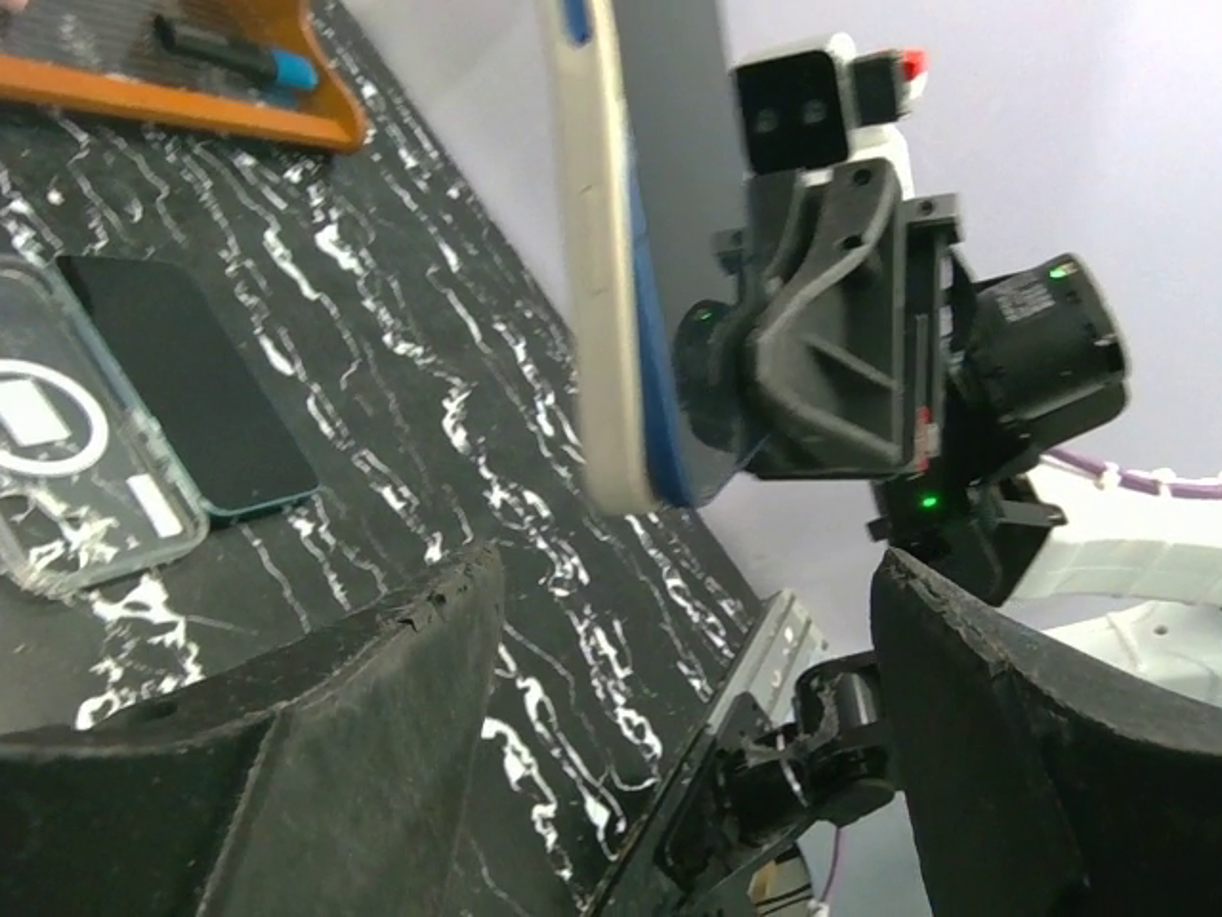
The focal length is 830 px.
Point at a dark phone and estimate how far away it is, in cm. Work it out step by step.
Location: (231, 440)
Edges: (119, 257), (272, 509)
Apparent span = sqrt((272 - 119)^2 + (509 - 257)^2) = 295 px
True span: about 14.9 cm
Distance from the camera = focal length * true span / apparent span = 830 * 14.9 / 295 = 41.9 cm
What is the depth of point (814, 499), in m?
0.801
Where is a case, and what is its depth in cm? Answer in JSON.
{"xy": [41, 440], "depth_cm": 32.8}
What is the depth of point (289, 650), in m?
0.095
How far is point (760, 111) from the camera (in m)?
0.294
